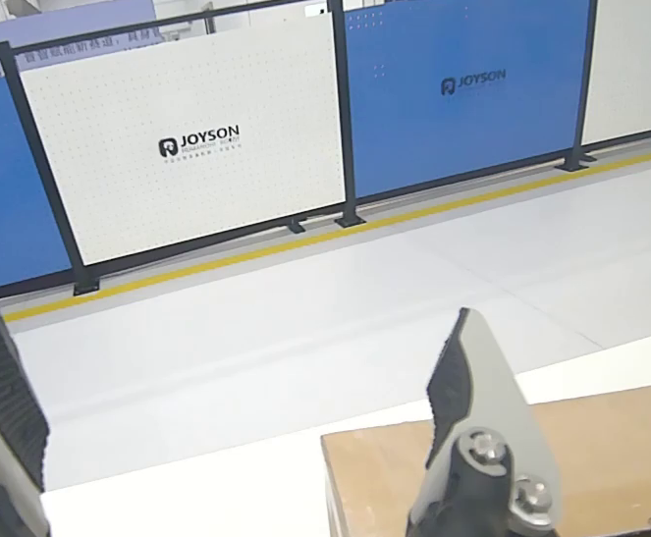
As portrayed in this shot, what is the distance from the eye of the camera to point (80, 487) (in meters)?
0.478

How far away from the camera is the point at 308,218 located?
9.017 ft

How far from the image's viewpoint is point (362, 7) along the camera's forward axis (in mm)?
2342

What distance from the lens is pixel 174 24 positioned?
1989mm

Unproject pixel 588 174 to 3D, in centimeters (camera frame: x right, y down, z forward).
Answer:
(149.0, -53.8, 304.0)

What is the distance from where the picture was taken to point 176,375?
158.3 cm

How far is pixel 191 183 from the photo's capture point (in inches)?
89.61

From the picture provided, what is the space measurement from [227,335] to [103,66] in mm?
1284

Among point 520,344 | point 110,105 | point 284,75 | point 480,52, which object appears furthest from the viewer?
point 480,52

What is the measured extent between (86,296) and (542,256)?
2.067m

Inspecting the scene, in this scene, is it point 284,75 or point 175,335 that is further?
point 284,75

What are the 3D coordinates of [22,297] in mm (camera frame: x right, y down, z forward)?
(-1558, 147, 2167)

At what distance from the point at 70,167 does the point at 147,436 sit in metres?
1.344

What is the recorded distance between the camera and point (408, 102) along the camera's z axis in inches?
102.30

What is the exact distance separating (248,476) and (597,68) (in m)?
3.188

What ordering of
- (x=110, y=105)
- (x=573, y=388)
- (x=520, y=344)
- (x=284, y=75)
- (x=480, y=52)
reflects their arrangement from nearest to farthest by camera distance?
1. (x=573, y=388)
2. (x=520, y=344)
3. (x=110, y=105)
4. (x=284, y=75)
5. (x=480, y=52)

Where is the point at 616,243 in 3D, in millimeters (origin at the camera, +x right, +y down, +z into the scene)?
(1215, -100, 2246)

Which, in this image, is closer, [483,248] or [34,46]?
[34,46]

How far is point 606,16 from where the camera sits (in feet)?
9.184

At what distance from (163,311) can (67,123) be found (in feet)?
3.121

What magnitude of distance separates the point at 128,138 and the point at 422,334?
152.2cm

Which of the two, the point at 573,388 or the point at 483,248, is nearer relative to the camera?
the point at 573,388

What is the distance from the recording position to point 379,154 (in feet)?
8.740
